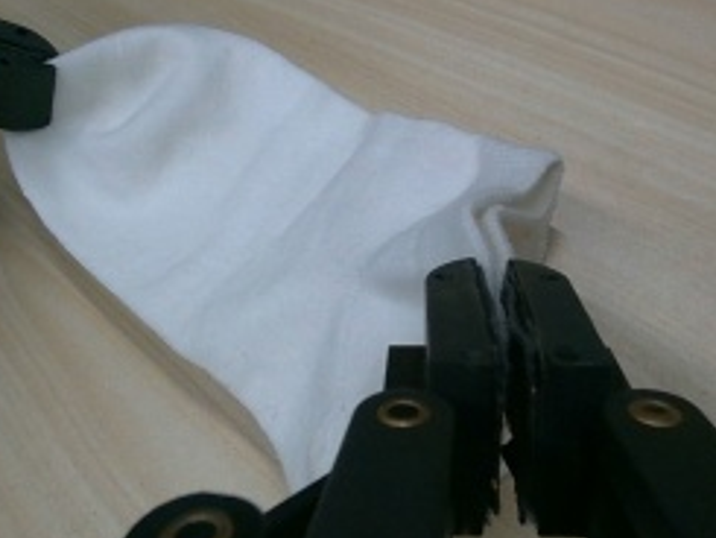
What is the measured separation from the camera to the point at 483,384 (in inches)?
2.93

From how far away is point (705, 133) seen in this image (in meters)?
0.155

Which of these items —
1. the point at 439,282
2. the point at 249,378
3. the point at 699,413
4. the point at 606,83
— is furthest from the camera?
the point at 606,83

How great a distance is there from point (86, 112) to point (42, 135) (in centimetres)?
1.6

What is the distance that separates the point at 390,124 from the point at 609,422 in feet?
0.368

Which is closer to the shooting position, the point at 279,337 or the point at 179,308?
the point at 279,337

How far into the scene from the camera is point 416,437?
0.066m

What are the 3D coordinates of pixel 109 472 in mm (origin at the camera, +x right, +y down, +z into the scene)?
(-63, 52, 170)

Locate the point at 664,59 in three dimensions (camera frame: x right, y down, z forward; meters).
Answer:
(0.086, -0.059, 0.169)

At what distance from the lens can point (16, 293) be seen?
211mm

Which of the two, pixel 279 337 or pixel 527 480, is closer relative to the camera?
pixel 527 480

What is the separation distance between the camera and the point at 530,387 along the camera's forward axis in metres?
0.075

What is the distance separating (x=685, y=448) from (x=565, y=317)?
0.081ft

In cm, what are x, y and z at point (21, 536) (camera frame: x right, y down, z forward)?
(-8.4, 6.8, 17.1)

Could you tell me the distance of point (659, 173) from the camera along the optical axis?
0.154 meters

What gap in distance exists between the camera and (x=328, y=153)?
0.170m

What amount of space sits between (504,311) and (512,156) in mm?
48

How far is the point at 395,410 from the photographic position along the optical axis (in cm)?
7.1

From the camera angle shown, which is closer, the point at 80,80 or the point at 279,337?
the point at 279,337

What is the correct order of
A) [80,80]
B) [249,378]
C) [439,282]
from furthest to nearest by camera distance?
[80,80] → [249,378] → [439,282]

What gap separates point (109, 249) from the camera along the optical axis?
0.193m

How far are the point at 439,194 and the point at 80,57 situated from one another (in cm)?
12.4
